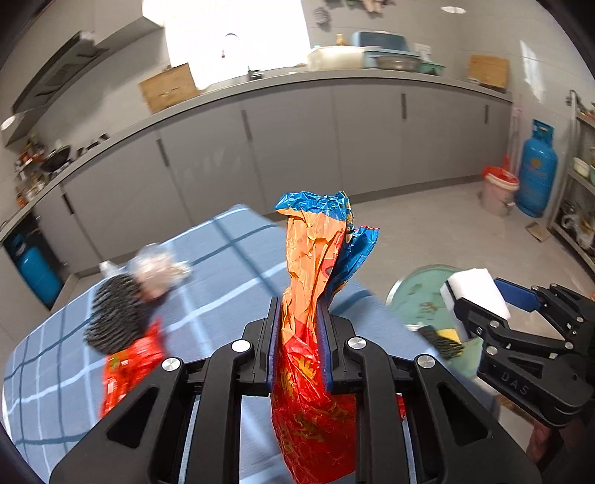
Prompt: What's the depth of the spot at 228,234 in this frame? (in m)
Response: 0.401 metres

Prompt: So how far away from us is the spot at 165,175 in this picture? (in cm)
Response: 101.1 centimetres

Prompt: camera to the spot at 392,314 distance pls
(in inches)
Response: 9.2 inches

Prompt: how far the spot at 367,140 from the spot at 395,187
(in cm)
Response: 37.4 centimetres

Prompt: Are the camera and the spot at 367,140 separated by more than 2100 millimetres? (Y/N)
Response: N

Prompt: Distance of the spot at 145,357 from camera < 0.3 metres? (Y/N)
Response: Y

